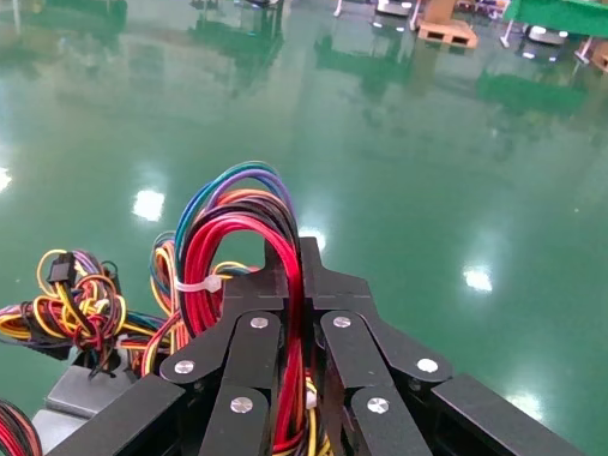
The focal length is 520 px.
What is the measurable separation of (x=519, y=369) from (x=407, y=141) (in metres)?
1.67

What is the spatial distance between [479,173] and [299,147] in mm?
1007

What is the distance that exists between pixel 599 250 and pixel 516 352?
0.96 meters

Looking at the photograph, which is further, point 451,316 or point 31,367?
point 451,316

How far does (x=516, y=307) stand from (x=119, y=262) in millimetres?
1528

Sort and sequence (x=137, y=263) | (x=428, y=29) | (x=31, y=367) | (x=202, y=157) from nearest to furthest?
(x=31, y=367)
(x=137, y=263)
(x=202, y=157)
(x=428, y=29)

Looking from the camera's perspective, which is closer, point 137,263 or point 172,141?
point 137,263

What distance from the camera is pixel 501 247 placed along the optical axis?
7.932 ft

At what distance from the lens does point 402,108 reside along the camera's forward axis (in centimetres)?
357.7

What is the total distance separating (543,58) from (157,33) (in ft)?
12.22

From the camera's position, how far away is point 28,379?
142.7 cm

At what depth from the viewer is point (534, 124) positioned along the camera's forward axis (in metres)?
3.78

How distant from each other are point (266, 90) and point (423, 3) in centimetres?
331.4

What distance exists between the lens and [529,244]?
2.48 m

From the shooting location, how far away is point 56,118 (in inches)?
105.55

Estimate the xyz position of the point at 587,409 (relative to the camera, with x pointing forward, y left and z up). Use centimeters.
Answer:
(174.0, -90.6, -58.6)

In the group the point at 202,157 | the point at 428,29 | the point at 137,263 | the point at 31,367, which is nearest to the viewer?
the point at 31,367

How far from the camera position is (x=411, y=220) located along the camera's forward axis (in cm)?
247.6

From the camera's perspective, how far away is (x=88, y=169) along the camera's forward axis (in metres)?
2.33

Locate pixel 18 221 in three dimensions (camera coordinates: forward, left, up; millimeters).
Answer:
(1962, 1123, 27)

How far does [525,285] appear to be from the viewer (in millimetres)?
2226

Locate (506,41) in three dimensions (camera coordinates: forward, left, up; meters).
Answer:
(5.699, -2.091, 1.937)
